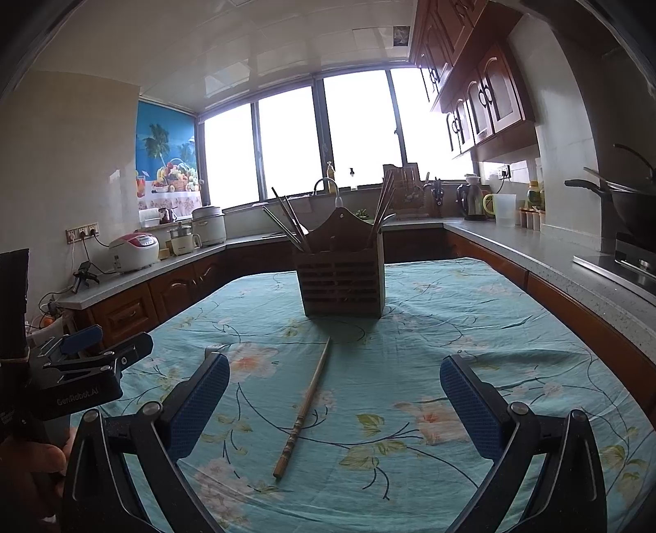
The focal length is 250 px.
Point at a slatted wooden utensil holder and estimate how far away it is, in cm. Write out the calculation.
Position in the image: (342, 274)
Edge pixels: (339, 208), (339, 314)
Apparent size = 314 - 208 = 106 px
Physical size: about 18.1 cm
Depth = focal length * physical size / apparent size = 250 * 18.1 / 106 = 42.7 cm
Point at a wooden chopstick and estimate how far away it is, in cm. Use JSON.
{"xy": [281, 465], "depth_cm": 14.9}
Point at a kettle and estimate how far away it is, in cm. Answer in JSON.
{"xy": [468, 195], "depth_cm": 124.0}
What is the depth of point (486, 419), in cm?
6.4
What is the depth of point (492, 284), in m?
0.436
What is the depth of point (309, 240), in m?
0.444
